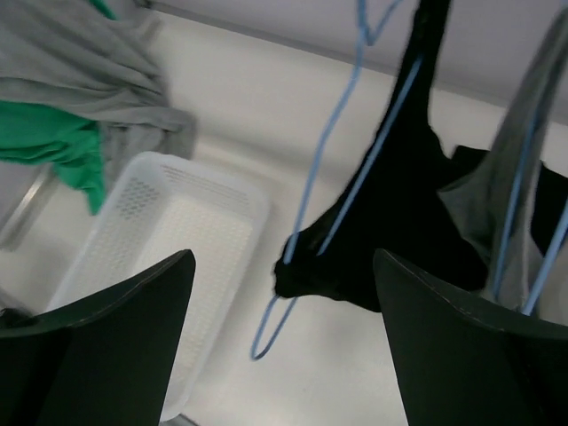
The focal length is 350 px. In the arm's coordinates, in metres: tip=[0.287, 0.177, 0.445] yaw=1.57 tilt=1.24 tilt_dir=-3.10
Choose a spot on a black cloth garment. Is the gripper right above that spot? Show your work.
Black cloth garment: pixel (421, 219)
Going straight down, the gripper lands at: (327, 321)
Offset right in the picture ~ 0.148 m
Offset up in the picture ~ 0.138 m
Picture right, in the arm's axes = (cos(yaw), sin(yaw)) = (cos(1.57), sin(1.57)) = (0.001, 1.000)
Picture up, in the arm's axes = (-sin(yaw), cos(yaw)) = (-1.000, 0.001)
Move = offset right * picture right + offset up * picture up = 0.148 * (0.001, 1.000) + 0.138 * (-1.000, 0.001) = (-0.138, 0.148) m
Goal = tip + move = (0.287, 0.177) + (-0.138, 0.148) = (0.149, 0.325) m
Length of the move = sqrt((-0.138)**2 + 0.148**2) = 0.202 m
Lined up (within 0.02 m)? 0.202 >= 0.02, so no
